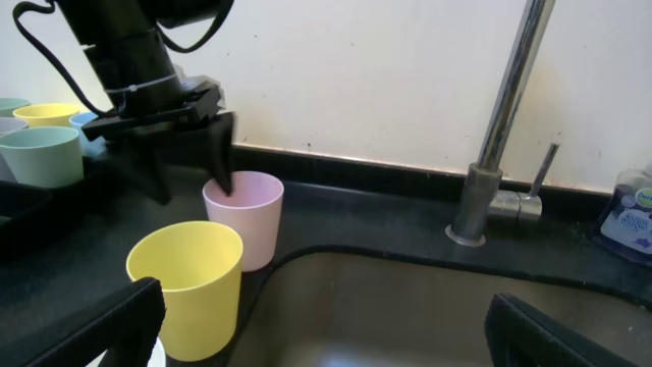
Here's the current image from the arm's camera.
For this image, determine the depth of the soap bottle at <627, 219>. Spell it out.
three hundred sixty-three millimetres
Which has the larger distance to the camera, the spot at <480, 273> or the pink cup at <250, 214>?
the spot at <480, 273>
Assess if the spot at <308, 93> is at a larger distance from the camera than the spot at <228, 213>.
yes
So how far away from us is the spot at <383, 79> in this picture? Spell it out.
four hundred fourteen millimetres
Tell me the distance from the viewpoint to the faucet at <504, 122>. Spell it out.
three hundred twenty-nine millimetres
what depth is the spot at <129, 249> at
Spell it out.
three hundred thirty-four millimetres
